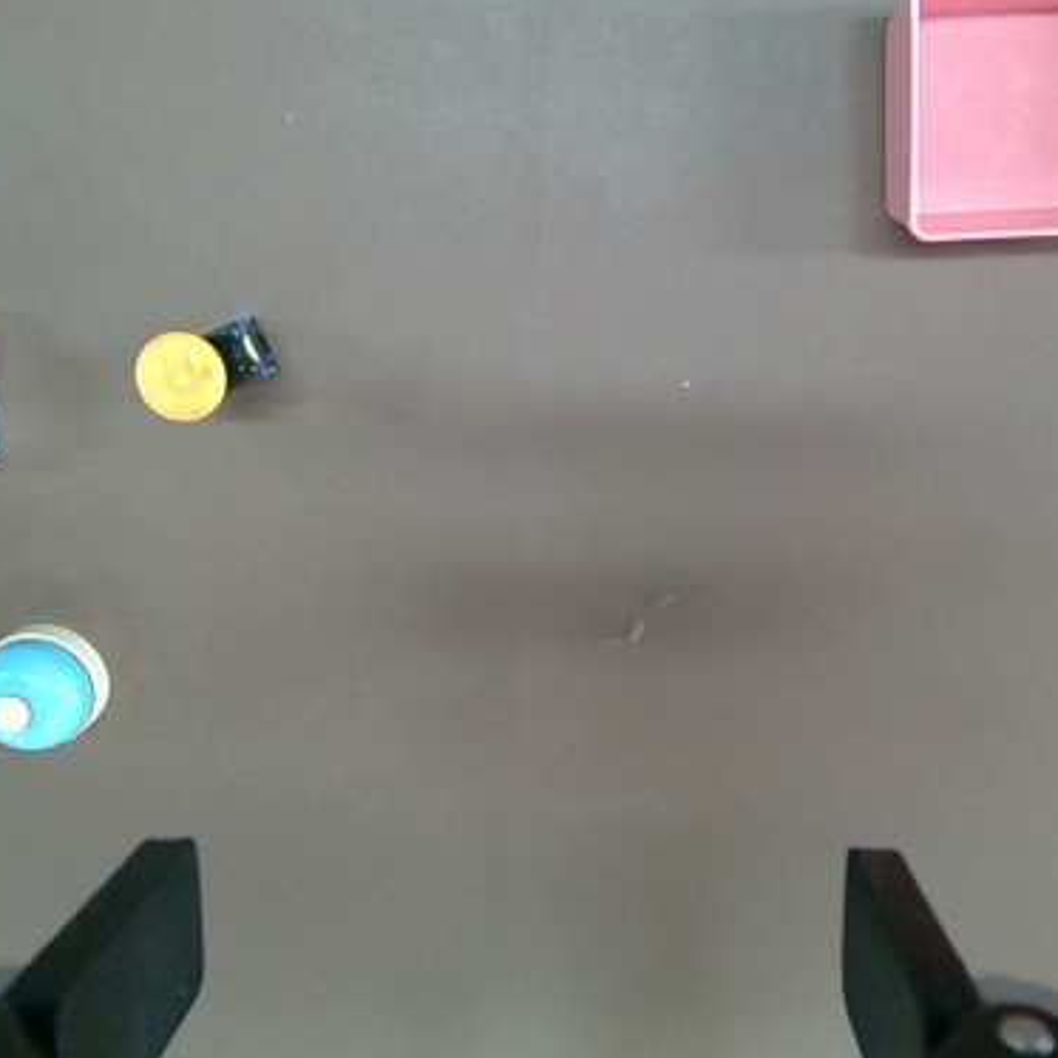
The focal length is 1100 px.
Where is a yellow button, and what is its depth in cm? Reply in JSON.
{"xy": [180, 372], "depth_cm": 46.9}
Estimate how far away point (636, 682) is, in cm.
58.7
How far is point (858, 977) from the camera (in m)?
0.14
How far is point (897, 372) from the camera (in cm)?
55.0
